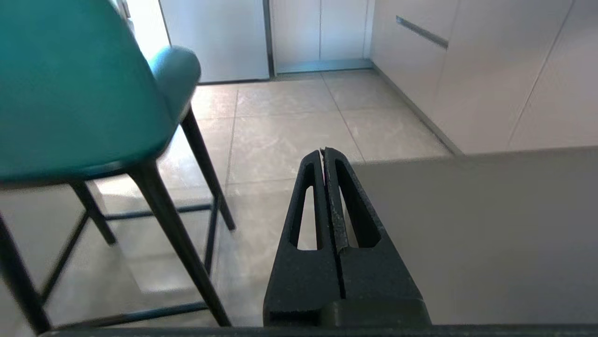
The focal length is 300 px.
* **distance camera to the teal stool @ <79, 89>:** 331 mm.
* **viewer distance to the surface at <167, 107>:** 456 mm.
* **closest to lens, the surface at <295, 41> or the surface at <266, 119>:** The surface at <266, 119>.
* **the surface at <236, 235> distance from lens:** 1008 mm.
